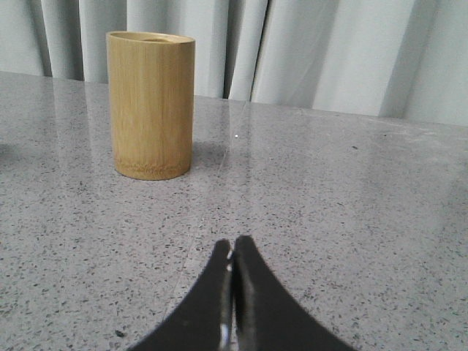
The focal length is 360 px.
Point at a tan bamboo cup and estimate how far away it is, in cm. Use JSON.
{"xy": [150, 65], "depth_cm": 30.3}
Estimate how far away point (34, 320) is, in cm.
19.3
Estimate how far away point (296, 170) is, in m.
0.404
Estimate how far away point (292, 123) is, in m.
0.568
